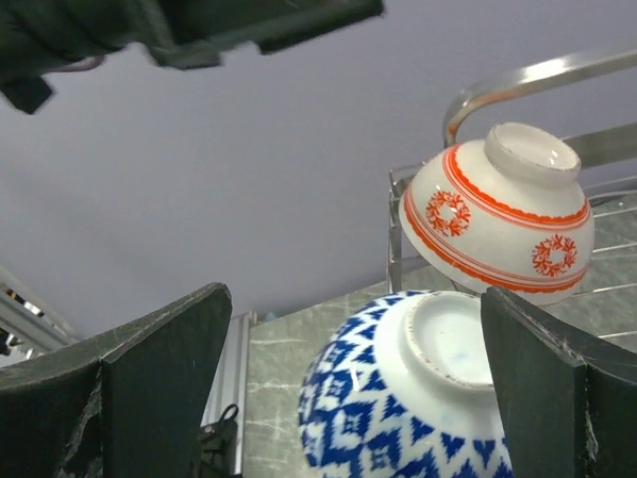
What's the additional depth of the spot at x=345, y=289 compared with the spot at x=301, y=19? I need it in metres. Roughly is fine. 0.64 metres
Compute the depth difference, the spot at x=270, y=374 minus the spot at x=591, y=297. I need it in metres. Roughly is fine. 0.14 metres
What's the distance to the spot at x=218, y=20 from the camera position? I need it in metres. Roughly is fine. 0.18 metres
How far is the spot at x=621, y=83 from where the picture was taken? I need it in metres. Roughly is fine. 0.60 metres
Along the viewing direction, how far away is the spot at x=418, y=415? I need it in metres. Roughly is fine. 0.16 metres
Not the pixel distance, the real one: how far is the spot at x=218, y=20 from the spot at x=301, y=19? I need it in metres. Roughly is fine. 0.03 metres
